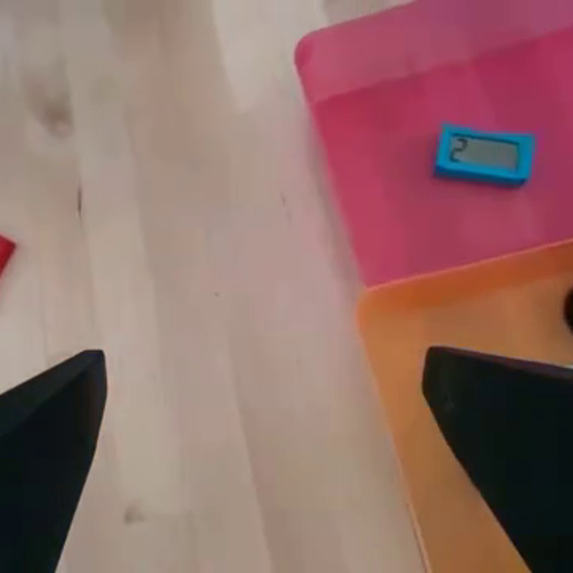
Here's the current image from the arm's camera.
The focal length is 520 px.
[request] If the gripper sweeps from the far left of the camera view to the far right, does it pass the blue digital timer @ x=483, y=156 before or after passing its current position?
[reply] after
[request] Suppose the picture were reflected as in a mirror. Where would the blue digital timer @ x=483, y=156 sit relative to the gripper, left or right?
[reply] left
